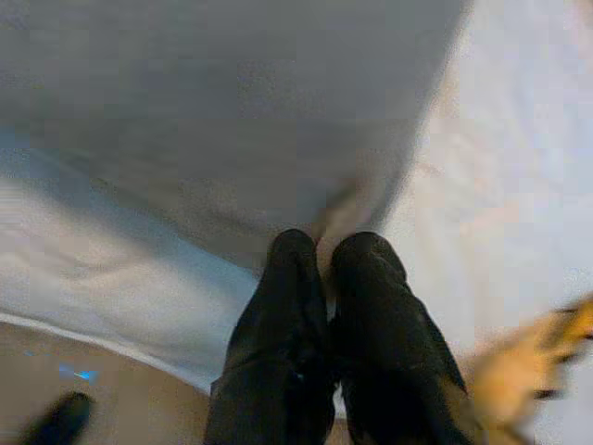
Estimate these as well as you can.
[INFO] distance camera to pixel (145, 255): 18cm
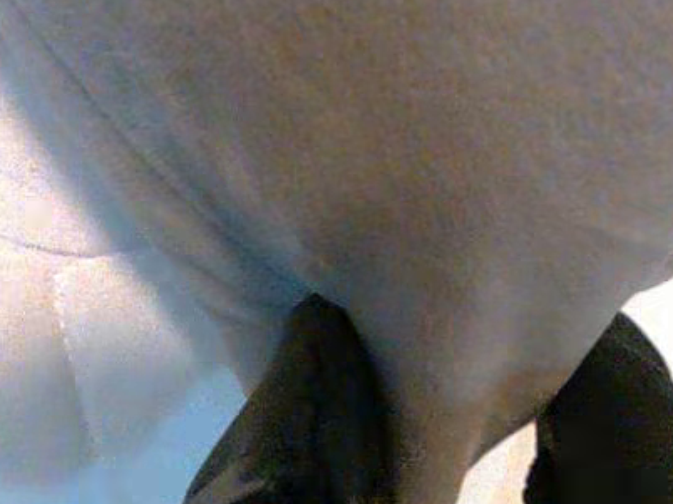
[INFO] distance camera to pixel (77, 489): 12cm
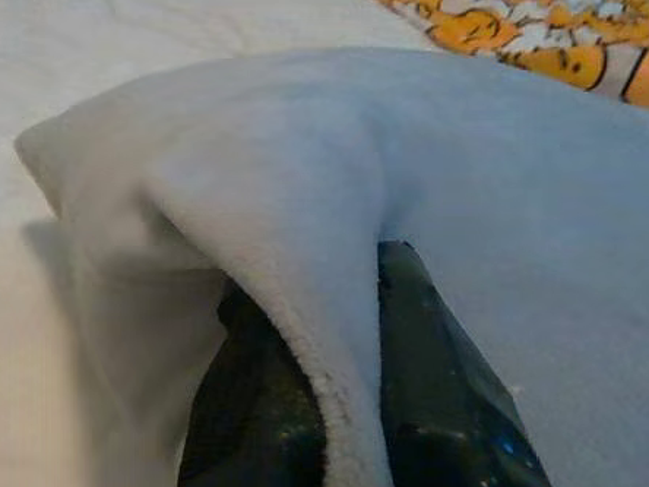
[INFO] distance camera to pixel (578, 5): 106cm
